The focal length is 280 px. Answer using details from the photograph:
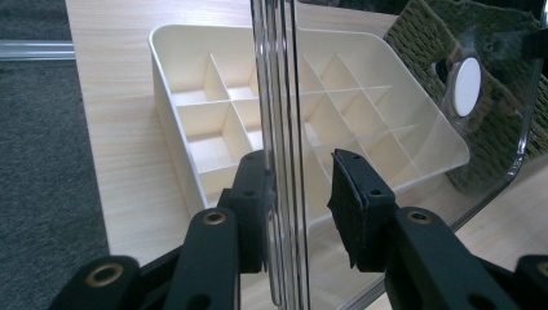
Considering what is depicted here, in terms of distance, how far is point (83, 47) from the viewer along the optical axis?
0.28 metres

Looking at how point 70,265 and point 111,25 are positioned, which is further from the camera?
point 70,265

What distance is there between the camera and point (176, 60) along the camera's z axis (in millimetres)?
264

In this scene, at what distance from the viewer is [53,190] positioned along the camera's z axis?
77.3cm

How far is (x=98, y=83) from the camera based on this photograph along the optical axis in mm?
269

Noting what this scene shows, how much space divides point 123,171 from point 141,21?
0.659 ft

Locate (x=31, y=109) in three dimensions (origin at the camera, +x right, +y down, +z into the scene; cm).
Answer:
(-75.3, -14.2, 86.1)

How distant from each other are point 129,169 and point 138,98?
0.261 ft

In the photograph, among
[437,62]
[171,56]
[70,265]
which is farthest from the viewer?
[70,265]

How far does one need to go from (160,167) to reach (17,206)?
0.76 metres

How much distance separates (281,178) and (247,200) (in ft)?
0.05

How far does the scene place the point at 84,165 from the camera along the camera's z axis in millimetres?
835

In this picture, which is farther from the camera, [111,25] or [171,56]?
[111,25]

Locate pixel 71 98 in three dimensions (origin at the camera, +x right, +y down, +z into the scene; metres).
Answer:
(-0.674, -0.187, 0.923)

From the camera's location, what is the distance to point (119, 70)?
0.28 meters

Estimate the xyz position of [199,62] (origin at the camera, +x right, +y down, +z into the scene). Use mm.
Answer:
(-75, -92, 279)

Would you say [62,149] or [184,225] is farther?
[62,149]

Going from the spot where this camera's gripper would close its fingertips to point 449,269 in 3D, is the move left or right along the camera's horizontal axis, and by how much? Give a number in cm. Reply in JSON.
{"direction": "right", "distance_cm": 2.3}

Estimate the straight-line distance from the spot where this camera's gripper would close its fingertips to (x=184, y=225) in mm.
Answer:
152

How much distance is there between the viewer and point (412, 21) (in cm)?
39.4

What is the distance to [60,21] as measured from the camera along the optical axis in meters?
1.08

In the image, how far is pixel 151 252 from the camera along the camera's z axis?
21.1 cm

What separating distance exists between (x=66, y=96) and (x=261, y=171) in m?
1.10

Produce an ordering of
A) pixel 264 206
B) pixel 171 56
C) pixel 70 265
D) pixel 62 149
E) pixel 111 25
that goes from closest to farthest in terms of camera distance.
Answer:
pixel 264 206
pixel 171 56
pixel 111 25
pixel 70 265
pixel 62 149

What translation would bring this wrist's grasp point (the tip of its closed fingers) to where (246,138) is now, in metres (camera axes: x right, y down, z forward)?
(-0.034, -0.021, 0.126)

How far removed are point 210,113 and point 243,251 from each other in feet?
0.64

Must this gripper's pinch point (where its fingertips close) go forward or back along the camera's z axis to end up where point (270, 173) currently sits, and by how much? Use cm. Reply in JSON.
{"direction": "back", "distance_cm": 2.5}
